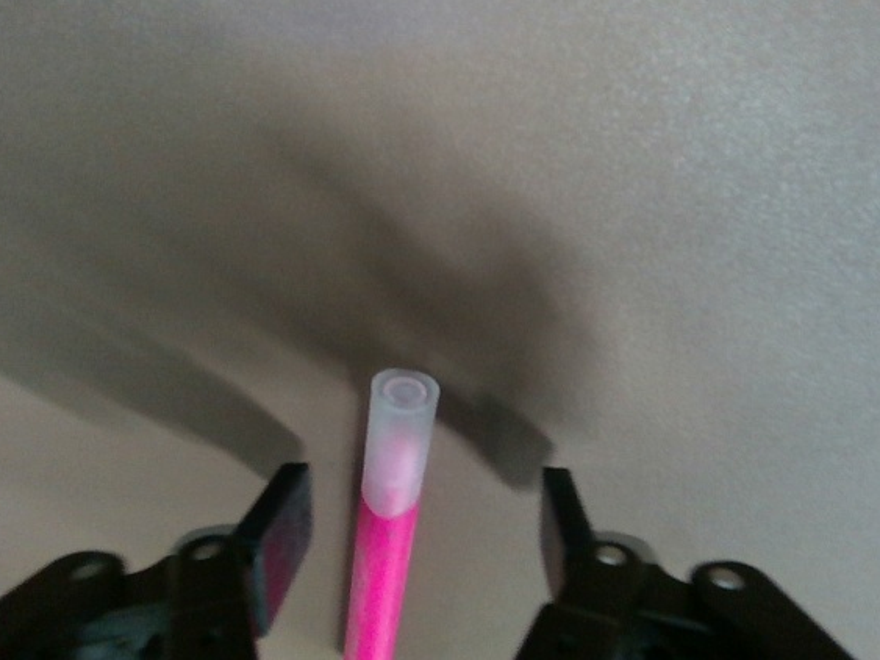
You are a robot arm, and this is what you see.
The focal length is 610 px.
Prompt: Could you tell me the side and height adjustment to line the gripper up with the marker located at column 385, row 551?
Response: 0.010 meters to the left, then 0.007 meters down

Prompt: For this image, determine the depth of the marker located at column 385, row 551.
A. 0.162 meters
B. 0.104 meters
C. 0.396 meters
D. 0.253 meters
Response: A.

